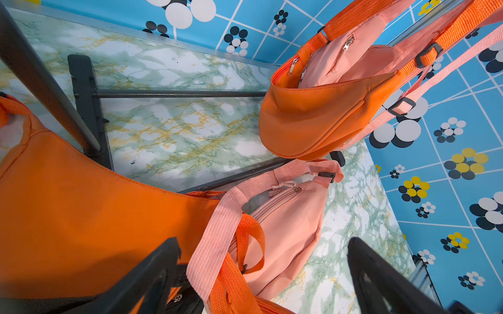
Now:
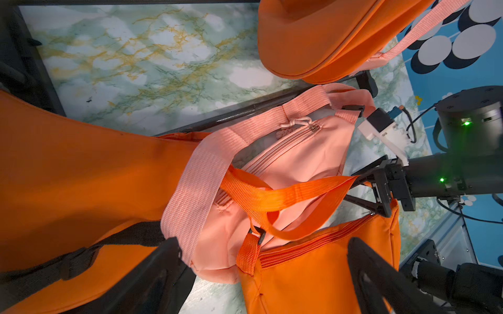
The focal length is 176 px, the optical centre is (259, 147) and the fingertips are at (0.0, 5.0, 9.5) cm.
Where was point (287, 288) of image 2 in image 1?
out of view
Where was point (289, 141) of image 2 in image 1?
[278, 200]
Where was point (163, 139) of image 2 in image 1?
[188, 196]
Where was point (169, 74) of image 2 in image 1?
[192, 145]
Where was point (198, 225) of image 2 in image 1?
[217, 266]
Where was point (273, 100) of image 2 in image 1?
[267, 166]
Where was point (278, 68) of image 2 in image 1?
[275, 150]
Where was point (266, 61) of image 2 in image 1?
[264, 141]
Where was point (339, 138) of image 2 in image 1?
[316, 199]
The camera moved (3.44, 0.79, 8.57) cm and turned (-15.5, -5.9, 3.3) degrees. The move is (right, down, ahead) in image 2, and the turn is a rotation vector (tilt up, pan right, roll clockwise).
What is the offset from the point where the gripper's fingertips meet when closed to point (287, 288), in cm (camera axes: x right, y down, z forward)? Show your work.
Same point in image 1: out of view, so can't triangulate
Depth ≈ 26.7 cm
Right of the camera ≈ 4.2 cm
Down from the camera ≈ 20.0 cm
From the fingertips = (right, down, depth) − fingertips = (4.2, 20.0, 26.7) − (0.0, 5.0, 9.5) = (4.2, 15.0, 17.2) cm
Between the fingers? no
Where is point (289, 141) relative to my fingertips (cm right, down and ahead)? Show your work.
Same point in image 1: (278, 200)
Lens distortion: small
With the camera's turn undone = (278, 200) rotated by (15.5, 5.9, -3.3) degrees = (297, 150)
Shift in y = 150 − 141 = 9 px, too small to triangulate
Depth ≈ 29.6 cm
Right of the camera ≈ 4.9 cm
Down from the camera ≈ -0.9 cm
From the fingertips = (right, down, depth) − fingertips = (4.9, -0.9, 29.6) − (0.0, 5.0, 9.5) = (4.9, -5.9, 20.1) cm
Between the fingers? no
